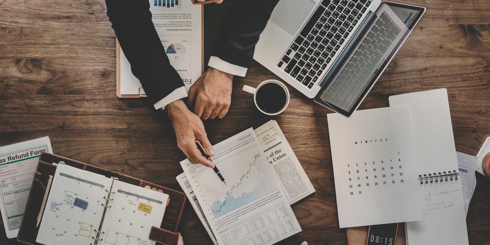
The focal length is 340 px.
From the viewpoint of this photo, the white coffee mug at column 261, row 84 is 808 millimeters away.
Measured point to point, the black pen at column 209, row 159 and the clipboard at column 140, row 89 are 241 millimeters apart.
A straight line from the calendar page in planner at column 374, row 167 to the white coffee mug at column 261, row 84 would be 347 millimeters long.
